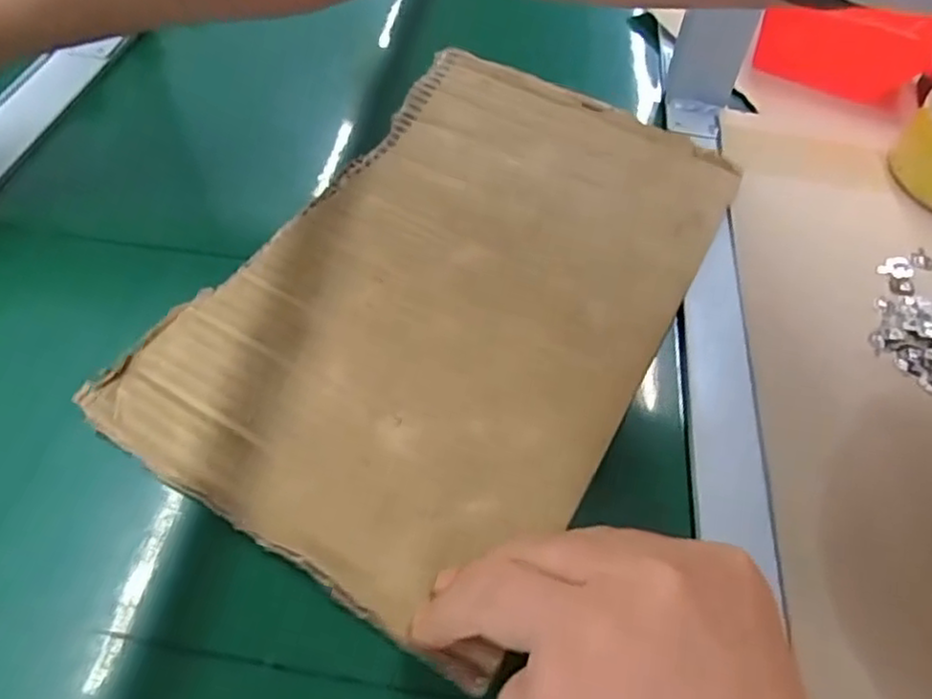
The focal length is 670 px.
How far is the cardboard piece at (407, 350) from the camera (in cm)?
36.1
